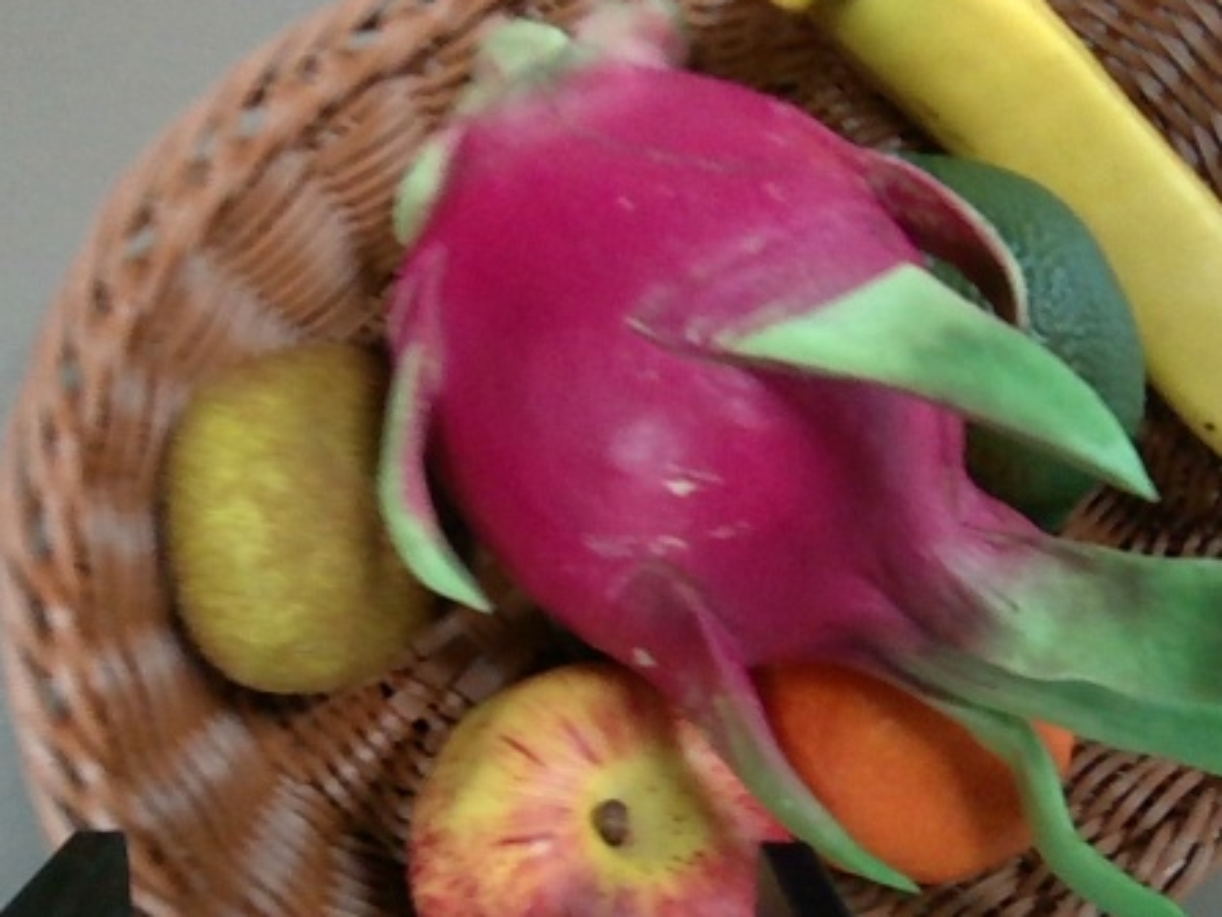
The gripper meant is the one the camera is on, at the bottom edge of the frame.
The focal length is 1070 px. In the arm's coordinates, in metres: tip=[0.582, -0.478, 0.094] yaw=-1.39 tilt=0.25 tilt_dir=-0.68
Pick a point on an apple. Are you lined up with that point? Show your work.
Apple: at (586, 838)
Spot straight below the gripper: (425, 856)
Offset right in the picture ≈ 0.027 m
Offset up in the picture ≈ 0.004 m
Picture right, in the arm's axes = (cos(yaw), sin(yaw)) = (cos(-1.39), sin(-1.39)) = (0.180, -0.984)
Picture up, in the arm's axes = (-sin(yaw), cos(yaw)) = (0.984, 0.180)
Move = offset right × picture right + offset up × picture up = 0.027 × (0.180, -0.984) + 0.004 × (0.984, 0.180) = (0.009, -0.026) m
New position = tip + move = (0.582, -0.478) + (0.009, -0.026) = (0.591, -0.504) m
Distance to move = √(0.009² + (-0.026)²) = 0.028 m
Lined up (within 0.02 m)? 0.028 ≥ 0.02, so no
